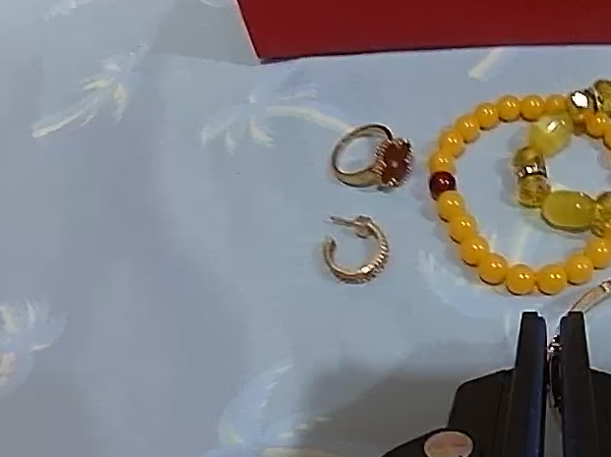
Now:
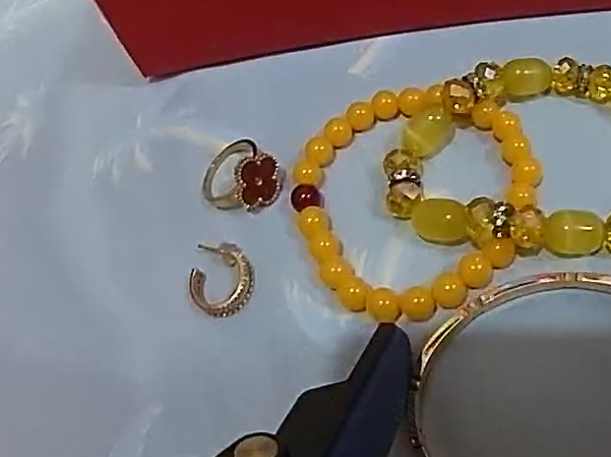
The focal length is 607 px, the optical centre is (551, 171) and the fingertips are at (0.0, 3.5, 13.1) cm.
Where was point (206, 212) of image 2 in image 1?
[334, 187]
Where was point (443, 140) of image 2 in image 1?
[563, 142]
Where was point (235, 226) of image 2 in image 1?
[367, 202]
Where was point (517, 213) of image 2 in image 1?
out of view
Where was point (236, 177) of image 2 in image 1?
[373, 158]
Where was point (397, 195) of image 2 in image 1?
[530, 185]
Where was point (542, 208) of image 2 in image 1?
out of view
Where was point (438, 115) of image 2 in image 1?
[562, 121]
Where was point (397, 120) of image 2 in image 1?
[518, 122]
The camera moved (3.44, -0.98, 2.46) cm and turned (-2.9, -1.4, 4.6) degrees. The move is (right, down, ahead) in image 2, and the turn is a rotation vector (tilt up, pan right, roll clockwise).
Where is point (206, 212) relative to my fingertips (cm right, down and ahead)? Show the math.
Match in image 1: (334, 187)
Lens distortion: too large to triangulate
Depth ≈ 14.4 cm
Right of the camera ≈ -9.3 cm
Down from the camera ≈ 1.1 cm
Offset = (right, down, depth) - fingertips = (-9.3, 1.1, 14.4) - (0.0, 3.5, 13.1) = (-9.3, -2.4, 1.3) cm
Between the fingers? no
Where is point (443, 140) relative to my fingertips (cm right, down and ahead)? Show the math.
Match in image 1: (563, 142)
Lens distortion: small
Corrected for the turn = (563, 142) rotated by (2.9, 1.4, -4.6) degrees = (574, 110)
Shift in x = 574 - 443 = 131 px
Pixels from centre = 574 - 551 = 23 px
Depth = (focal length * move right - pixels from centre * move ahead) / shift = (607 * 3.44 - 23 * 2.46) / 131 = (2088.08 - 56.58) / 131 = 2031.5 / 131 = 15.5 cm
Right of the camera = (x - centre x) * depth / focal length = (443 - 551) * 15.5 / 607 = -2.8 cm
Down from the camera = (y - centre y) * depth / focal length = (140 - 171) * 15.5 / 607 = -0.8 cm
Offset = (right, down, depth) - fingertips = (-2.8, -0.8, 15.5) - (0.0, 3.5, 13.1) = (-2.8, -4.3, 2.4) cm
Between the fingers? no
